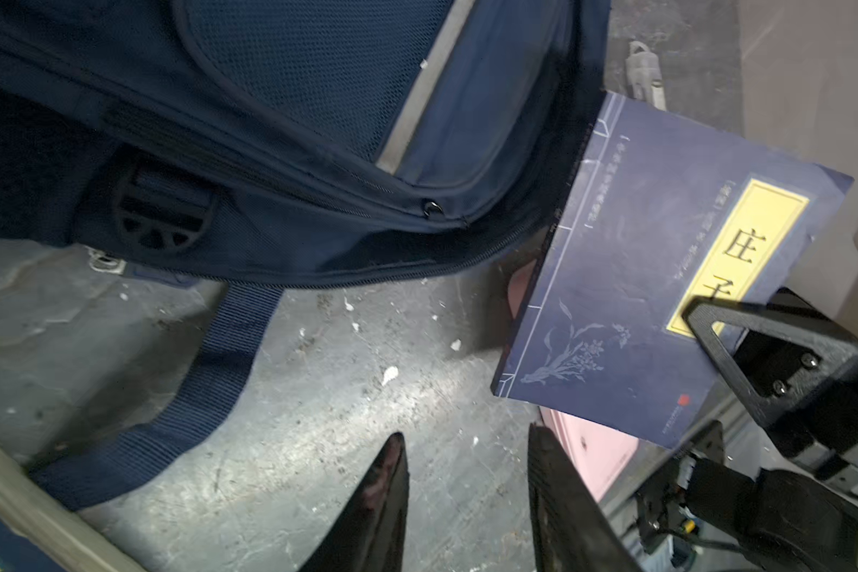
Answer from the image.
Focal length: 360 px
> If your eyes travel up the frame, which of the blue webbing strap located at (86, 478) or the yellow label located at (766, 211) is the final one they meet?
the yellow label
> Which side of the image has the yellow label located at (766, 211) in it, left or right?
right
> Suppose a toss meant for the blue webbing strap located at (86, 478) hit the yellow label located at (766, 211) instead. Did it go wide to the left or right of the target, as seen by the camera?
right
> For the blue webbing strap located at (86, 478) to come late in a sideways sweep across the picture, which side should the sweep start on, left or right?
right
